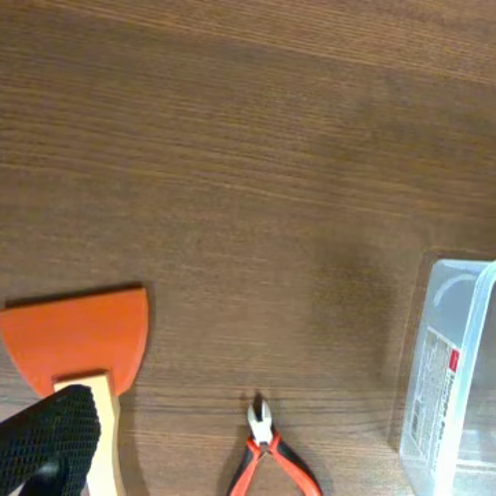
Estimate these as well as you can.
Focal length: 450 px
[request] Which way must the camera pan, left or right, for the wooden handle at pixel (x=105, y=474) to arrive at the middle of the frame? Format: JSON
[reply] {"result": "left"}
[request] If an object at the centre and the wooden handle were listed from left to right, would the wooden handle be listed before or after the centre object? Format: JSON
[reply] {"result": "before"}
